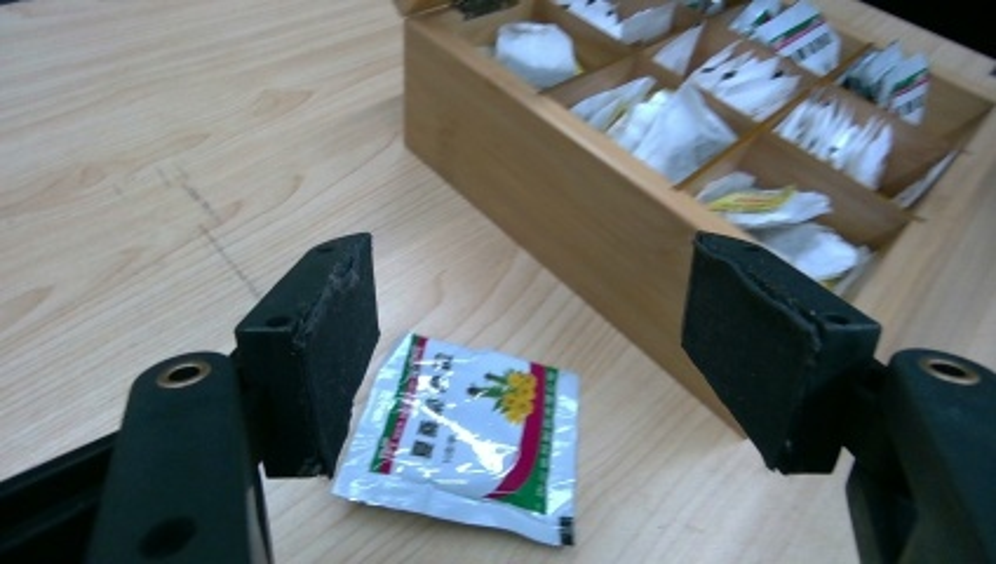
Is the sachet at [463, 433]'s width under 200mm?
Yep.

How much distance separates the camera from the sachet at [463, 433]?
7.4in.

